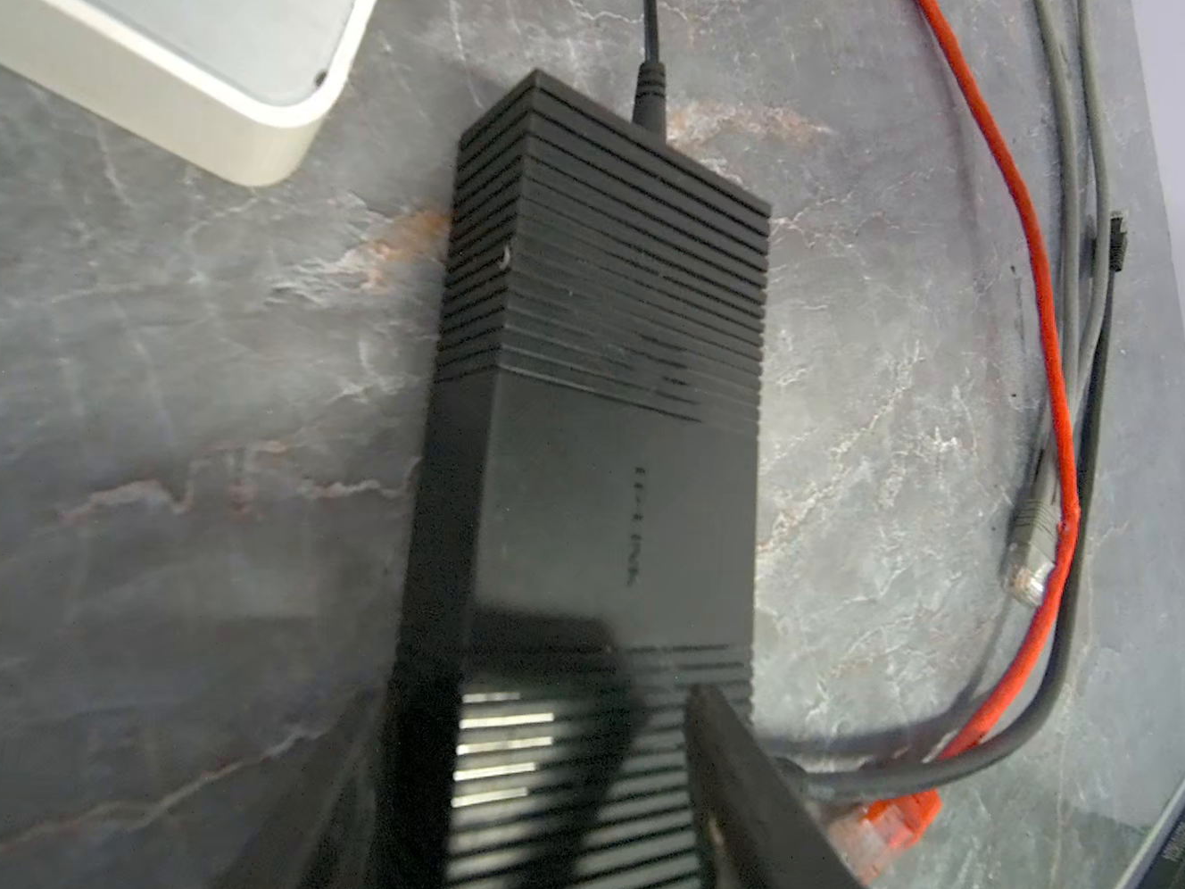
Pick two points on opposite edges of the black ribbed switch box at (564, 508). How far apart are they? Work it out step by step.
Physical size ≈ 6.8 cm
Endpoints: (417, 490), (754, 533)
Apparent size = √((754 − 417)² + (533 − 490)²) = 340 px
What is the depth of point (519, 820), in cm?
8.9
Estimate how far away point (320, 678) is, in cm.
10.0
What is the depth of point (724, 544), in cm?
11.9
